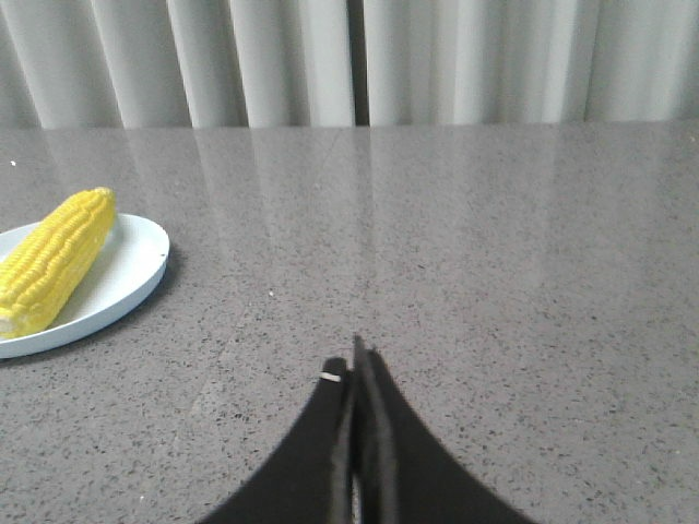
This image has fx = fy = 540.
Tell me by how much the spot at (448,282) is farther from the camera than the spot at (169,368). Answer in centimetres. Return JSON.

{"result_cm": 6.4}

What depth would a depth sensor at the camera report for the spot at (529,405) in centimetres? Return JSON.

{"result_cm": 29.3}

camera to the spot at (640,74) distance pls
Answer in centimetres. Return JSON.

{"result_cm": 68.0}

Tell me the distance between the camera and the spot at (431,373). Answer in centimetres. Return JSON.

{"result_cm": 31.8}

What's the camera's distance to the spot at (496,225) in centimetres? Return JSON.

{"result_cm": 47.4}

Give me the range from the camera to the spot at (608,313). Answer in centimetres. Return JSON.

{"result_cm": 35.7}

